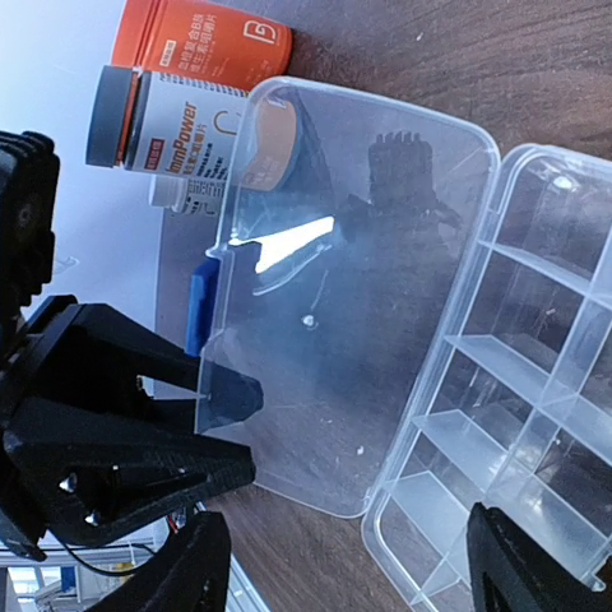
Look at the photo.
the grey cap located at x=112, y=94 L/R of the fingertips ... left
tool tip to the bottle located at x=195, y=38 ... 25cm
camera depth of the grey cap located at x=112, y=94 ... 16cm
vertical error from the tool axis to the grey cap located at x=112, y=94, wrist view ... up: 11cm
